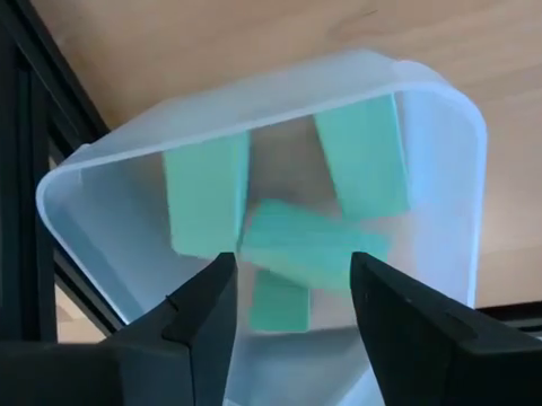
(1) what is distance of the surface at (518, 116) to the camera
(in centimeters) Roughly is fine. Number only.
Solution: 16
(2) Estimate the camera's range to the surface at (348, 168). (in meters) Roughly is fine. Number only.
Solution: 0.14
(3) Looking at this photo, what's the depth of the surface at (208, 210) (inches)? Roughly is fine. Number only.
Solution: 6
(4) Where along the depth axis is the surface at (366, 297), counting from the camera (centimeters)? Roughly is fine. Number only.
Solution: 9
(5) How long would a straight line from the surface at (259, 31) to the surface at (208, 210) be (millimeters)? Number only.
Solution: 75
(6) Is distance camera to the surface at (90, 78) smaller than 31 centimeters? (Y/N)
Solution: Y
